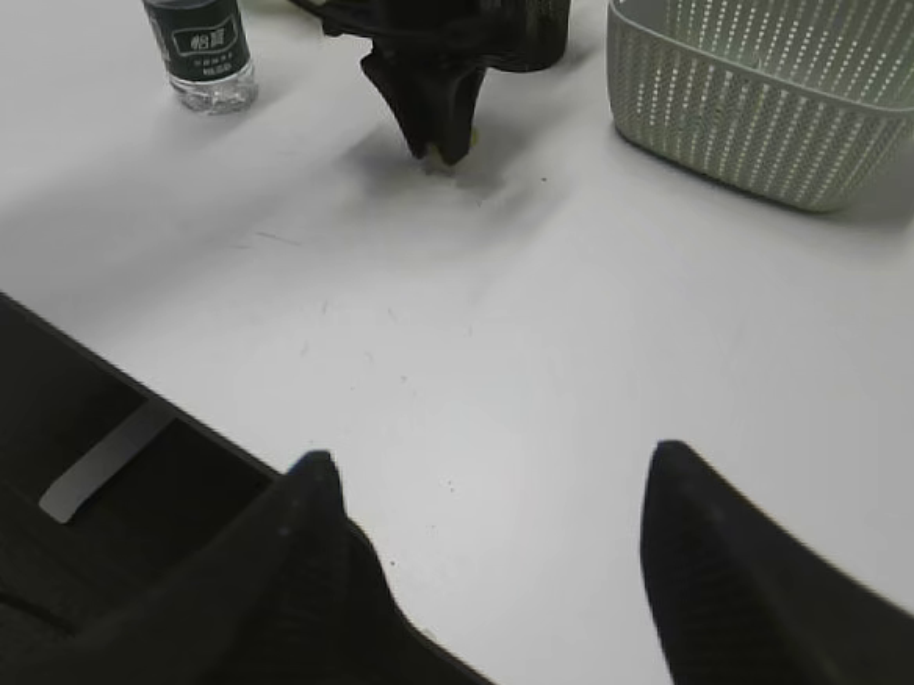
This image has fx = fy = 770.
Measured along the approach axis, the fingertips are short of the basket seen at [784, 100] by 36 cm.
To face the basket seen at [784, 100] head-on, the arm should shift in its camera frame up.
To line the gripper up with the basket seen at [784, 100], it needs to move 17 cm right.
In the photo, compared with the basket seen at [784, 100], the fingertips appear lower.
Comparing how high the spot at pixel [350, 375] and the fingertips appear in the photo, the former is higher.
